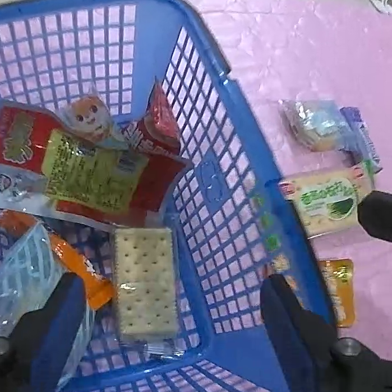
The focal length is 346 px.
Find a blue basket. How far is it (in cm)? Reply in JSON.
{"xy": [74, 3], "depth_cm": 20.8}
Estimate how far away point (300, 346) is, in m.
0.074
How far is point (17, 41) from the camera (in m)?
0.216
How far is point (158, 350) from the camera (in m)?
0.229
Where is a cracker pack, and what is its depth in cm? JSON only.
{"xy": [145, 282], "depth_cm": 23.5}
